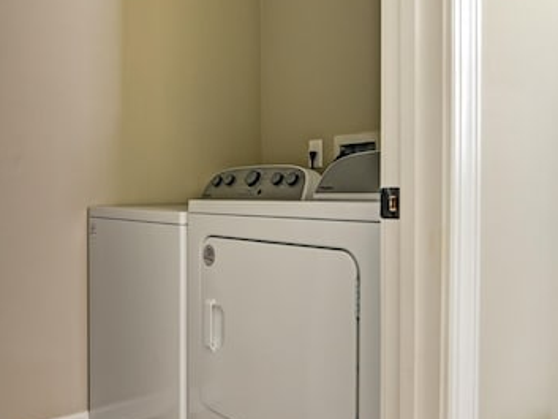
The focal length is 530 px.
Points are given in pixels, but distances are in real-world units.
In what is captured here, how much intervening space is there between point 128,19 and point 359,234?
61.4 inches

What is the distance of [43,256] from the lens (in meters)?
1.95

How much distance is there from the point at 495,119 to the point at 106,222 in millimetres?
1426

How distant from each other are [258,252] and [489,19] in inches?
29.0

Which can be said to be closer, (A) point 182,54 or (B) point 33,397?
(B) point 33,397

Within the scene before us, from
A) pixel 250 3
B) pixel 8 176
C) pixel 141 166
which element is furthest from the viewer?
pixel 250 3

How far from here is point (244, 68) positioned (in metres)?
2.61

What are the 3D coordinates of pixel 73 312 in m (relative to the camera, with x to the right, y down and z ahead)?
(-0.81, 0.40, 2.03)

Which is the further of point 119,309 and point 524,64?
point 119,309

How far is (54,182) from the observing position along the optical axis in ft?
6.45

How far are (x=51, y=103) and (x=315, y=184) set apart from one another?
107 cm

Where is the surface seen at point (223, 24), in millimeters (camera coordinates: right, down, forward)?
(-271, -894, 2502)

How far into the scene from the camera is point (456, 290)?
0.89 m

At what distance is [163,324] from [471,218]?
3.51ft

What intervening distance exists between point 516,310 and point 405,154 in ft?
1.29

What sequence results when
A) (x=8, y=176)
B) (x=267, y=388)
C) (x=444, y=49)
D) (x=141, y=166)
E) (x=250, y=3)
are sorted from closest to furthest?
(x=444, y=49) < (x=267, y=388) < (x=8, y=176) < (x=141, y=166) < (x=250, y=3)

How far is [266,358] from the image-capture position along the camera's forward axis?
1.34m

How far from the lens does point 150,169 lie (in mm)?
2245

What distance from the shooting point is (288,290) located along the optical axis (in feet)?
4.20

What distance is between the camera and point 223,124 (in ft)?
8.26

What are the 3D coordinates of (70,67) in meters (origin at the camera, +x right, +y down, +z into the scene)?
(-0.82, -0.56, 2.00)

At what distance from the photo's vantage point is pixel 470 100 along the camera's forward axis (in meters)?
0.89

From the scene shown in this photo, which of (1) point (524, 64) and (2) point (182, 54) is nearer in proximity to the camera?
(1) point (524, 64)
